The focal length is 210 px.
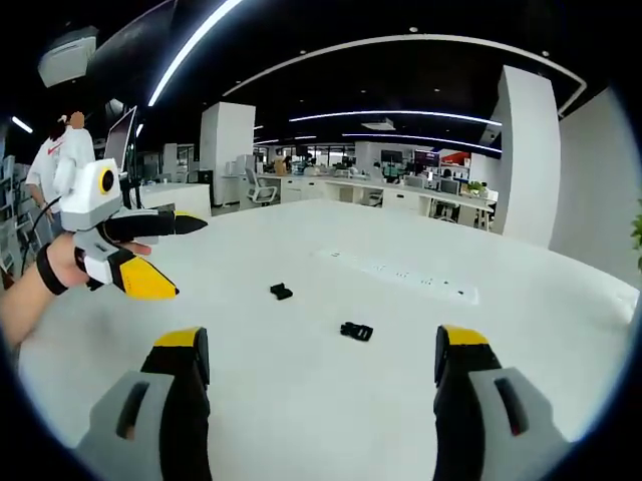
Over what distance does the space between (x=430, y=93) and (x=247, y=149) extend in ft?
13.515

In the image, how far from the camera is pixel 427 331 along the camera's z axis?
195 millimetres

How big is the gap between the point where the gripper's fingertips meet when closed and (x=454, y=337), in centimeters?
7.3

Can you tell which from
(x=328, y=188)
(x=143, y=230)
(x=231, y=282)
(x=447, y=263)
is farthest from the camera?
(x=328, y=188)

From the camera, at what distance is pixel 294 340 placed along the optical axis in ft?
0.612

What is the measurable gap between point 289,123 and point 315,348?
17.970ft

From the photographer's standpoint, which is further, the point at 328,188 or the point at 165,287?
the point at 328,188

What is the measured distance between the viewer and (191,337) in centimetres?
8.4

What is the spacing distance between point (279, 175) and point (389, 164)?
2809 mm

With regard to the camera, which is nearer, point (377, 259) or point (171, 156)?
point (377, 259)

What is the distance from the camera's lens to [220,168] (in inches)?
163.92

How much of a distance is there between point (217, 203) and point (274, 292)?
4.699 meters

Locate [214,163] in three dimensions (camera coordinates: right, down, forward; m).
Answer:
(-2.398, -1.663, 4.112)

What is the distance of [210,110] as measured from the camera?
3900mm

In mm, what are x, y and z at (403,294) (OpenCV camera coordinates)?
(114, 78, 267)

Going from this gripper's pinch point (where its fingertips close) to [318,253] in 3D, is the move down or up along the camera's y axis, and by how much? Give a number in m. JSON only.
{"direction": "up", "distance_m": 0.026}

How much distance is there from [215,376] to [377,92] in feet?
14.356

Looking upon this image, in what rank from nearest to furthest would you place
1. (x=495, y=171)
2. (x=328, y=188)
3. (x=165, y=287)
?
1. (x=165, y=287)
2. (x=328, y=188)
3. (x=495, y=171)

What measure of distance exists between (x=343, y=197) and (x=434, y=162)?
97.35 inches

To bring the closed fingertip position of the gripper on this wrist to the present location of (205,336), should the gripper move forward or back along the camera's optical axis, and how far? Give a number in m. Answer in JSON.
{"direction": "back", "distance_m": 0.027}

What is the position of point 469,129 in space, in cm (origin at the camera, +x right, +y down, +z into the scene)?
(369.9, -267.9, 374.3)

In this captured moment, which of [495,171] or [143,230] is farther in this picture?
[495,171]

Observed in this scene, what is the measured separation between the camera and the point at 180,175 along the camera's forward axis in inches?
175.38

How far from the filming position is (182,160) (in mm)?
4409

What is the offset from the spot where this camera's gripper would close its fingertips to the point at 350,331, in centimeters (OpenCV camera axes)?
(1.9, 3.9, 7.0)

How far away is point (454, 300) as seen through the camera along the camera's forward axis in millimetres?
246

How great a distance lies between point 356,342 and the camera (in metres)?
0.186
